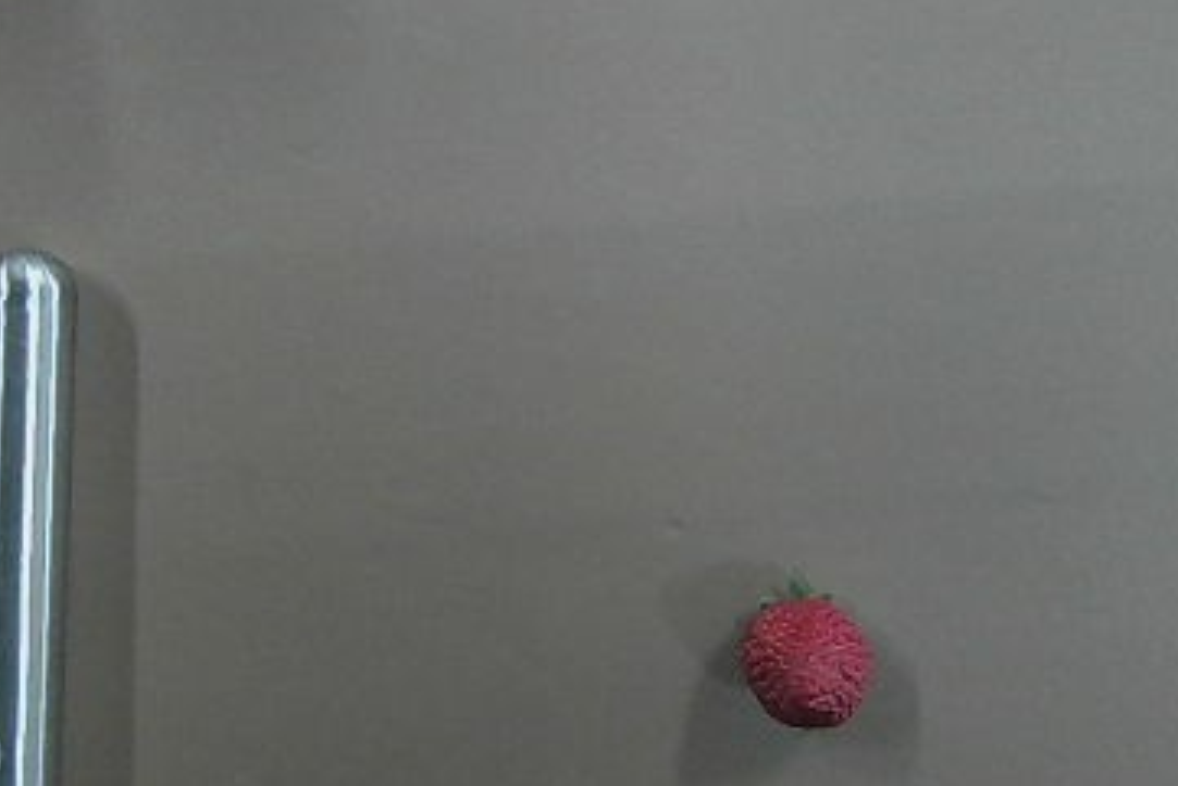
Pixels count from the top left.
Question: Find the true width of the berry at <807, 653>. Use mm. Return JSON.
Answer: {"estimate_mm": 31}

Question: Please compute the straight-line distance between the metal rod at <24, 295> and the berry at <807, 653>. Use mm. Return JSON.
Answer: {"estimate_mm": 202}

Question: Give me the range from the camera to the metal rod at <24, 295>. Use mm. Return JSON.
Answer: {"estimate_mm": 358}

